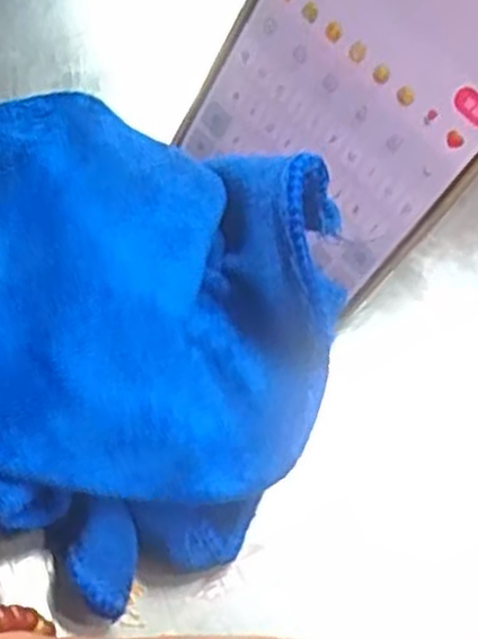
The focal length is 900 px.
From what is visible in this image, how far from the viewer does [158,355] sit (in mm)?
220

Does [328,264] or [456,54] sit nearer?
[456,54]

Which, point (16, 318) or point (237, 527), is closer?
point (16, 318)

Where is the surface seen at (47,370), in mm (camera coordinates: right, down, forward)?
(-47, 13, 216)

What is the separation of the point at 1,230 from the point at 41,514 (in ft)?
0.24

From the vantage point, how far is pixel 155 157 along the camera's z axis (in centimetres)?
24.8

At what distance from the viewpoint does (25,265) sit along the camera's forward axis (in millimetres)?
227

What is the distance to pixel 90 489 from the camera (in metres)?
0.22

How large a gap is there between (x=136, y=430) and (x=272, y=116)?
0.10m

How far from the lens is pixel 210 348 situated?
24.2 cm

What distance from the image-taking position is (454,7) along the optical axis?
21.7 cm

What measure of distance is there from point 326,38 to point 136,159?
5.7 centimetres

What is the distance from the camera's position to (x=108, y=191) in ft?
0.78

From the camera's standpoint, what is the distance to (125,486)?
0.22m

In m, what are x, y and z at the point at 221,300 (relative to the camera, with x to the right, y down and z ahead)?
(-0.005, -0.005, 0.250)

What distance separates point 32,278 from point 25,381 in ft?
0.09

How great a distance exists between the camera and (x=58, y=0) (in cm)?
31.5

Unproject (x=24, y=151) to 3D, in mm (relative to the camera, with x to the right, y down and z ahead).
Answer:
(-59, -46, 248)

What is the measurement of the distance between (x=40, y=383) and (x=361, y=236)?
97mm

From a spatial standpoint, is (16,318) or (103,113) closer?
(16,318)

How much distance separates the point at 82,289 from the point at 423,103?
9.5 cm
